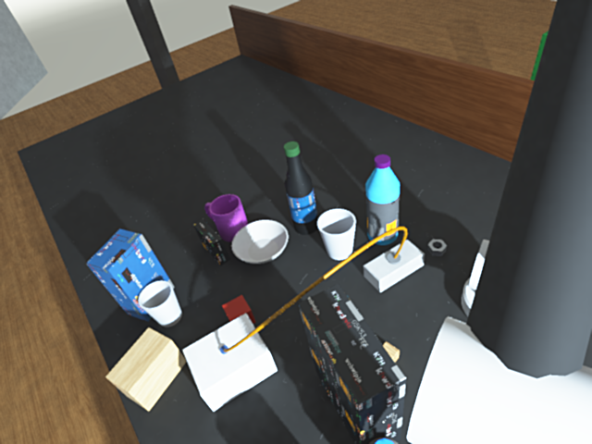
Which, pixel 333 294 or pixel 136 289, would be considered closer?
pixel 333 294

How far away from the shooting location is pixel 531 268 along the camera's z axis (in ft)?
0.764

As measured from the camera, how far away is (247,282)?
0.851m

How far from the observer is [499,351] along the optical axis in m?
0.232

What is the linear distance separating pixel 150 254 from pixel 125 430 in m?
1.134

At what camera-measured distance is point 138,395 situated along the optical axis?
2.123 feet

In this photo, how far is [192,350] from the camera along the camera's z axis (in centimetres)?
67.2

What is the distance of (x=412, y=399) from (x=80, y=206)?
40.63 inches

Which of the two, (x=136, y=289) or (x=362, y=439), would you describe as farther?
(x=136, y=289)

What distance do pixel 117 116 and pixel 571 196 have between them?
1654mm

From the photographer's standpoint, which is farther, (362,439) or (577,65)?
(362,439)

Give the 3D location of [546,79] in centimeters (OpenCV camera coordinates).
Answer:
(17.0, -9.7, 26.5)

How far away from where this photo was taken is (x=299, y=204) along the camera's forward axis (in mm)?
862

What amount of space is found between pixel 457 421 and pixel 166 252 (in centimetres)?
84.1

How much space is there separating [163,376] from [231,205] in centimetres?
42.2

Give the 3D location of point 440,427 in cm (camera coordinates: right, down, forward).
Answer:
(8.5, 12.0, 22.8)

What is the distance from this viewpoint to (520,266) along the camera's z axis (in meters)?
0.238

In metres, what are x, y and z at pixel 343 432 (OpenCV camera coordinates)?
(0.074, 0.328, 0.608)

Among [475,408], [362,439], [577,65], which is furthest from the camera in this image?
[362,439]

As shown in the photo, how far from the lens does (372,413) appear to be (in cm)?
46.6

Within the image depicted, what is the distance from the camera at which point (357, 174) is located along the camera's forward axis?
3.485 ft

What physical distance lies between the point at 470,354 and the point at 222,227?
0.739m

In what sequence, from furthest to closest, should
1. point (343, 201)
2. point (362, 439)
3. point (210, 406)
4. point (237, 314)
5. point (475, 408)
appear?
point (343, 201), point (237, 314), point (210, 406), point (362, 439), point (475, 408)
